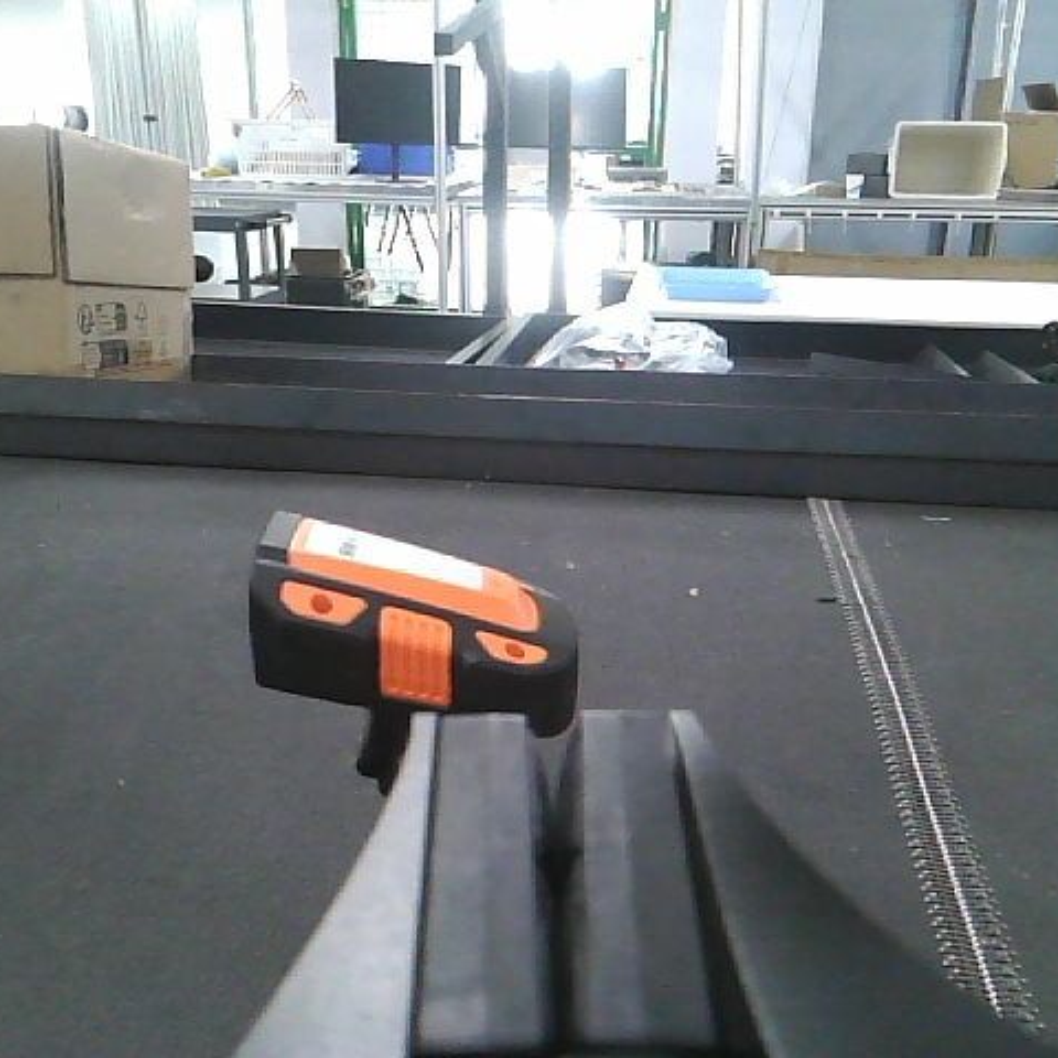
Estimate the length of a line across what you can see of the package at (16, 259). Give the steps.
True size ~ 21.6 cm
Endpoints: (11, 370), (22, 128)
Size in the image = sqrt((22 - 11)**2 + (370 - 128)**2) = 242 px
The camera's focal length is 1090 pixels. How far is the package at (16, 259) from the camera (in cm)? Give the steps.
Depth = focal length * true size / size in the image = 1090 * 21.6 / 242 = 97.3 cm
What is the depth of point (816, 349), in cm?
197.0
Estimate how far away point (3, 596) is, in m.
0.731
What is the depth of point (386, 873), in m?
0.090
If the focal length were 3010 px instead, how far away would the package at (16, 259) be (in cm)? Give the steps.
Depth = focal length * true size / size in the image = 3010 * 21.6 / 242 = 268.7 cm
